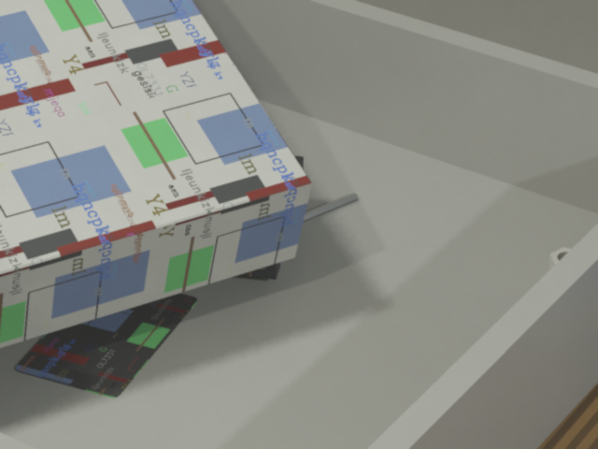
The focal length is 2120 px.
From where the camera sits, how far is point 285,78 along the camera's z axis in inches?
46.16

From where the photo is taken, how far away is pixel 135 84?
99.4cm

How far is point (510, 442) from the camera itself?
2.977ft

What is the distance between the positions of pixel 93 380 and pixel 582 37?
174.2 cm

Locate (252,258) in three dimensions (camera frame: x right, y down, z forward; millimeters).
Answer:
(-22, 16, 994)

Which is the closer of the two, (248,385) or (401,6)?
(248,385)

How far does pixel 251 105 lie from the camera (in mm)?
996

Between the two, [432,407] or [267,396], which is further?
[267,396]

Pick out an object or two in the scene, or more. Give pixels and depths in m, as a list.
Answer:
- card (106, 346): 0.995 m

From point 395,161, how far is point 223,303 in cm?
15.8

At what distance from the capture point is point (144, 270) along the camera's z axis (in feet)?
3.147

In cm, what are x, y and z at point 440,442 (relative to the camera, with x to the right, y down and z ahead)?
(5.6, 8.7, 84.3)

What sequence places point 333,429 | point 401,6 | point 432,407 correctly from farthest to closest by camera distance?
point 401,6
point 333,429
point 432,407

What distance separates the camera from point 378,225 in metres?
1.082

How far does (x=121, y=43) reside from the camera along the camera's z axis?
1.010m

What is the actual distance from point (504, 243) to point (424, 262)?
0.044 m

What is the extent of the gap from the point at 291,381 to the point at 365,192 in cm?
16.7

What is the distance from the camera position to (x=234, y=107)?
994 millimetres
